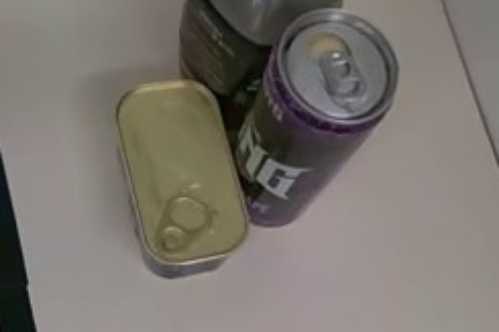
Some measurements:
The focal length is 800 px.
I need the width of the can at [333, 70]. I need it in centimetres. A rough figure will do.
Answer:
5
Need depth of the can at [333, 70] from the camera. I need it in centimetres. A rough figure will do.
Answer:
35
